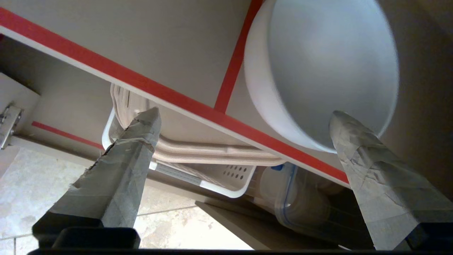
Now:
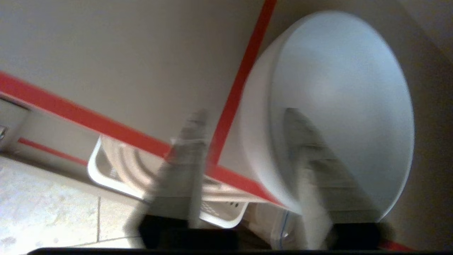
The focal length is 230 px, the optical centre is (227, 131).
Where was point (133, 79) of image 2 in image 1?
[149, 35]
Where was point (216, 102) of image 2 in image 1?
[222, 59]
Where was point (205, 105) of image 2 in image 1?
[212, 61]
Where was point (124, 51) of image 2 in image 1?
[140, 11]
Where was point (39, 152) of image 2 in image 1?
[52, 134]
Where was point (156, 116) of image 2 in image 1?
[170, 69]
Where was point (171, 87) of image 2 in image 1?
[182, 44]
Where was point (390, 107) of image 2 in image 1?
[377, 56]
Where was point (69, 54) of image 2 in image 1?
[94, 12]
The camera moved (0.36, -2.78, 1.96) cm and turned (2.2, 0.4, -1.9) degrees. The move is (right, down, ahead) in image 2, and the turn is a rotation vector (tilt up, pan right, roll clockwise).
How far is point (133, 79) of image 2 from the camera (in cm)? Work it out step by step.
Same point in image 1: (149, 35)
Lens distortion: small
With the camera's turn undone = (149, 35) rotated by (-2.2, -0.4, 1.9) degrees = (151, 42)
Disparity in y = 42 - 79 = -37 px
Pixels from centre = 42 - 131 = -89 px
Depth = (focal length * move down - pixels from centre * move ahead) / disparity = (230 * (-2.78) - (-89) * 1.96) / (-37) = (-639.4 - (-174.44)) / (-37) = -464.96 / (-37) = 12.6 cm
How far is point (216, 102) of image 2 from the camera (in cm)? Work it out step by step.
Same point in image 1: (222, 59)
Lens distortion: small
With the camera's turn undone = (222, 59) rotated by (-2.2, -0.4, 1.9) degrees = (223, 68)
Disparity in y = 68 - 102 = -34 px
Pixels from centre = 68 - 131 = -63 px
Depth = (focal length * move down - pixels from centre * move ahead) / disparity = (230 * (-2.78) - (-63) * 1.96) / (-34) = (-639.4 - (-123.48)) / (-34) = -515.92 / (-34) = 15.2 cm
